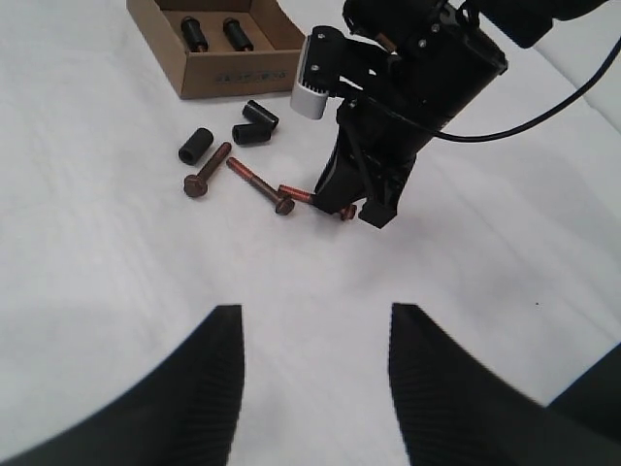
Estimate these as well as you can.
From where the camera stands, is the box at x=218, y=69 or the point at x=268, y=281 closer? The point at x=268, y=281
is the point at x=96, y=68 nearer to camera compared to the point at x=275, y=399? No
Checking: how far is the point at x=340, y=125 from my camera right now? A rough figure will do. 35 centimeters
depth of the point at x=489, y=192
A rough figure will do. 56 centimeters
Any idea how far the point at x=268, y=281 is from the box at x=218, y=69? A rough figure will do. 20 centimeters
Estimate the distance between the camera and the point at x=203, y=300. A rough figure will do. 34 centimeters
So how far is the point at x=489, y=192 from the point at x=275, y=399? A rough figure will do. 36 centimeters
